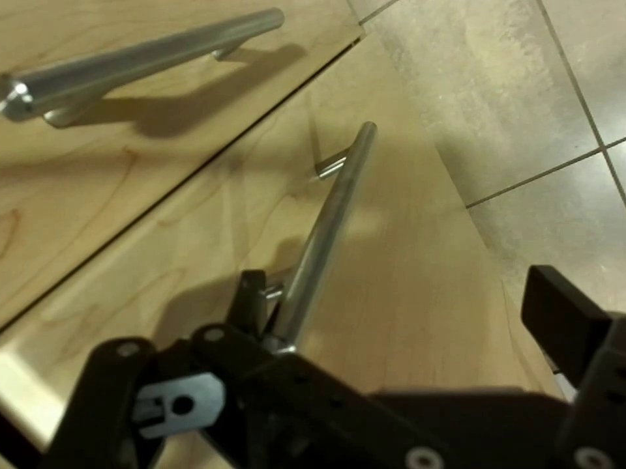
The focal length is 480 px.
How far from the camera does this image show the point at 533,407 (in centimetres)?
9.3

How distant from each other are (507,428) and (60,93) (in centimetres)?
12.8

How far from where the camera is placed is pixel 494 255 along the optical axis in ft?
2.805

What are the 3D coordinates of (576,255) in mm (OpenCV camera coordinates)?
(448, 36, 820)

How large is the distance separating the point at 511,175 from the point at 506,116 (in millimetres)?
98

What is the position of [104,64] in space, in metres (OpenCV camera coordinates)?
(-0.061, -0.050, 0.139)

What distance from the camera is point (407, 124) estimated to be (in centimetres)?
62.2

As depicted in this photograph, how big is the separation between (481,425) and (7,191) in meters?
0.134

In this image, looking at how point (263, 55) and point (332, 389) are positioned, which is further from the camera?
point (263, 55)

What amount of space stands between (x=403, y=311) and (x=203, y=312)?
20.4cm

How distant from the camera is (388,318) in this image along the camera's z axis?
1.053 feet

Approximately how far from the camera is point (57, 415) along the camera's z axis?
0.393 ft

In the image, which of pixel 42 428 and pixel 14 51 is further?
pixel 14 51

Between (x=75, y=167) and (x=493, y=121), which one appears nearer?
(x=75, y=167)

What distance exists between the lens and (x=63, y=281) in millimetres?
137

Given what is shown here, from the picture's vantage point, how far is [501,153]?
2.521ft

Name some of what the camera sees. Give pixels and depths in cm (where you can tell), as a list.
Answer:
- pale wooden door (401, 333): 33.0 cm
- cabinet handle (324, 238)

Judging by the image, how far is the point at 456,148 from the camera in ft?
2.561
